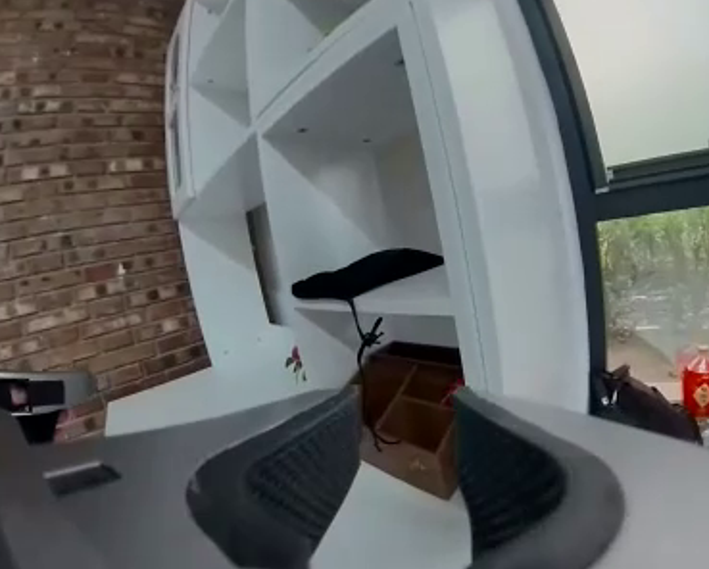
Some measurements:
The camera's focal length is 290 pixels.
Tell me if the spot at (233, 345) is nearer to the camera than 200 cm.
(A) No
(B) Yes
B
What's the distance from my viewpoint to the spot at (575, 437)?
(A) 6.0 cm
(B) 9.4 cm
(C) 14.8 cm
A
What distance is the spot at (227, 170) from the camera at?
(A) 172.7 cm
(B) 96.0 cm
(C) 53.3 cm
C
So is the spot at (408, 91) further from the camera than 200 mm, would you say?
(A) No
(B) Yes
B
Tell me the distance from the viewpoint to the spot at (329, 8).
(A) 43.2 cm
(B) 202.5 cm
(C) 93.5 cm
A
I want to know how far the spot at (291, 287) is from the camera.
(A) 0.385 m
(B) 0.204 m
A
